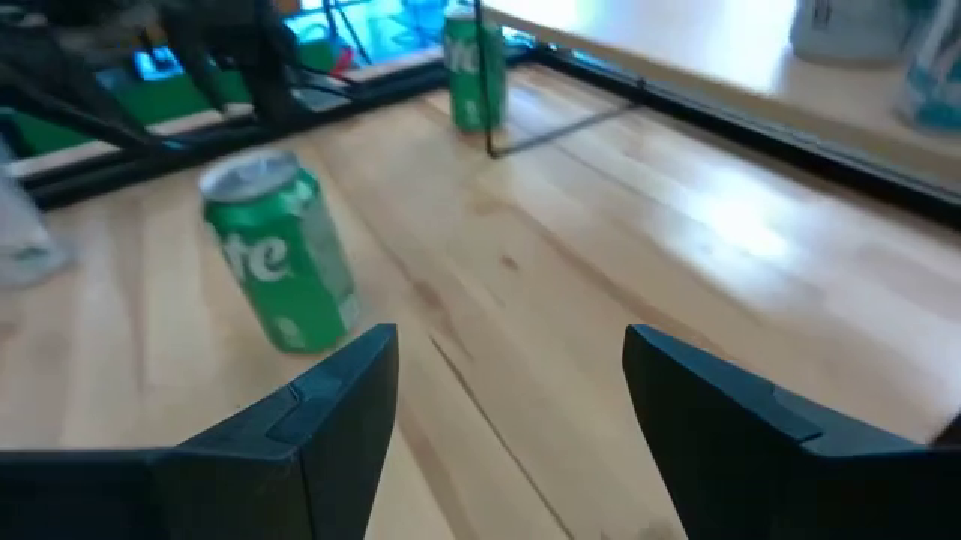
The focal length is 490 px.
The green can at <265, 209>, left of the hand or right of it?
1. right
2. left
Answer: 2
